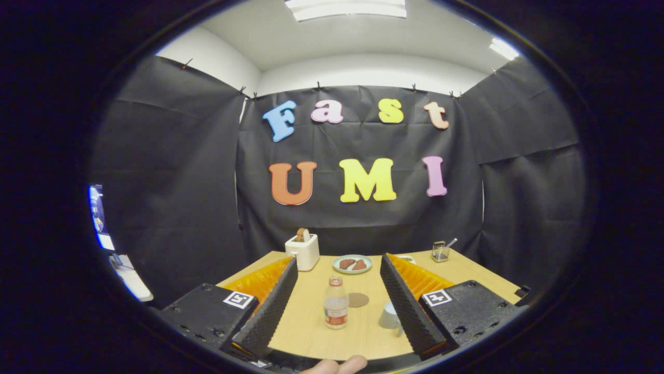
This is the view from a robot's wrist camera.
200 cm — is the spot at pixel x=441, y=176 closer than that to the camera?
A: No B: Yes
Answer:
B
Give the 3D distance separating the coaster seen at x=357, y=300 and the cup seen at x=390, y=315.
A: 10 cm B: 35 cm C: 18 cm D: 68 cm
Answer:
C
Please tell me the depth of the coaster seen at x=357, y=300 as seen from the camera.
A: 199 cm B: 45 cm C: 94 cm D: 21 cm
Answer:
B
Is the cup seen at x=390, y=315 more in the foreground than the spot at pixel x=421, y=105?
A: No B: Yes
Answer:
B
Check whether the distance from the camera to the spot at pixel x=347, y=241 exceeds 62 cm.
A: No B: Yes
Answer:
B
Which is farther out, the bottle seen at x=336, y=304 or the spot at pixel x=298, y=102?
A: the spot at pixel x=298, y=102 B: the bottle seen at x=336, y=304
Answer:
A
